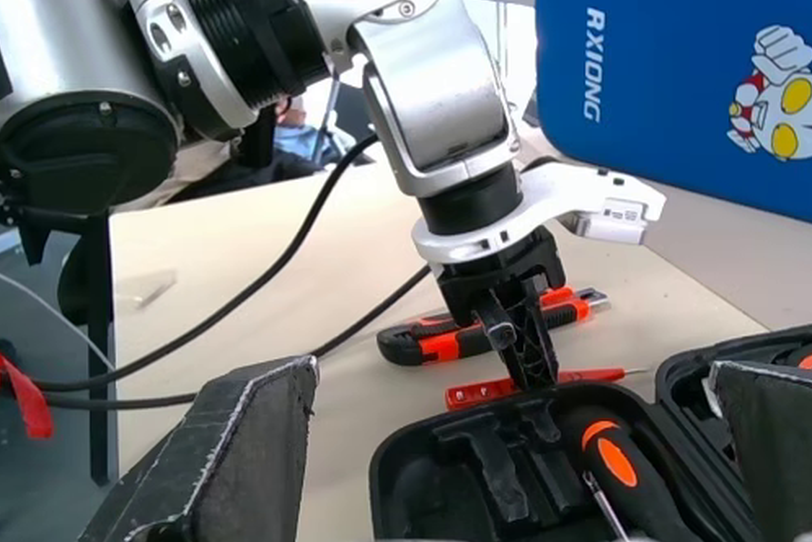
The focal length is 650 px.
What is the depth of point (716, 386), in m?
0.102
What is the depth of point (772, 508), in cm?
8.6
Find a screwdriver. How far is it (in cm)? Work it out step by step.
Position in the image: (635, 488)
Edge pixels: (610, 508), (659, 475)
Apparent size = sqrt((659 - 610)^2 + (508 - 475)^2) = 59 px
True size: about 2.6 cm
Distance from the camera = focal length * true size / apparent size = 650 * 2.6 / 59 = 28.6 cm
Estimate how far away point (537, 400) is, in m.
0.331
